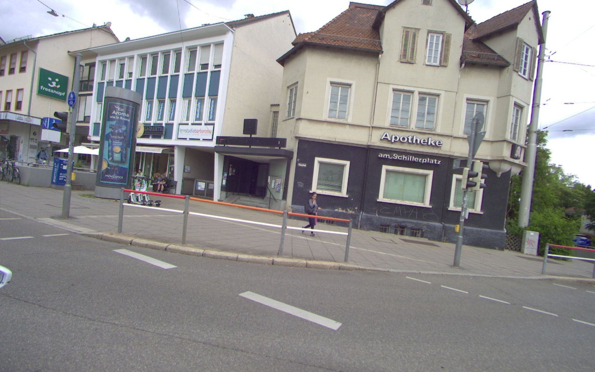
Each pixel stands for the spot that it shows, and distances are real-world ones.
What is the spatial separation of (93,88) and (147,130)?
7955 millimetres

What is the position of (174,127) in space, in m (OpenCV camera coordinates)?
(-8.05, -4.20, 19.90)

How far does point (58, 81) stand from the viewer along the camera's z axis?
25.0 m

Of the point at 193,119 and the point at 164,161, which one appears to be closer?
the point at 193,119

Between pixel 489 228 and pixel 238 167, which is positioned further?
pixel 238 167

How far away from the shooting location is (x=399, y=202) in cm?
1556

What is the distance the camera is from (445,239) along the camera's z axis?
15683 millimetres

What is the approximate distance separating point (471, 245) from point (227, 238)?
13.3 metres

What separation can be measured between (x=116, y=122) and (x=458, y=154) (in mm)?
16318

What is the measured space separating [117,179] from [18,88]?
20.4m

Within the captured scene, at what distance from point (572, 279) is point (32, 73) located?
3504 cm

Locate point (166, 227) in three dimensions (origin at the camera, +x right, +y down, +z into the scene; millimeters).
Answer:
(-3719, 896, 8590)

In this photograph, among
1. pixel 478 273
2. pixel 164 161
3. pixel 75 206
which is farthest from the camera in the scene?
pixel 164 161

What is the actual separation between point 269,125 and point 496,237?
620 inches

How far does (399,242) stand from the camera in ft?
43.1

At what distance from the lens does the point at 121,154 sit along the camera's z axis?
1365cm

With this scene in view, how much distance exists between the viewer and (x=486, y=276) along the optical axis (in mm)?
8201

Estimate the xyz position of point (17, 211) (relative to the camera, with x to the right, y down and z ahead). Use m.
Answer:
(-7.63, 0.44, 8.30)

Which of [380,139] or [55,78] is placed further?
[55,78]

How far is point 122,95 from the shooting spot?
13505 millimetres

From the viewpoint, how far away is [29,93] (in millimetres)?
24217

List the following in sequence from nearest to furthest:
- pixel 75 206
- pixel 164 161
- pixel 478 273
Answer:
1. pixel 478 273
2. pixel 75 206
3. pixel 164 161

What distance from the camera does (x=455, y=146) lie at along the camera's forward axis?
15.7 meters
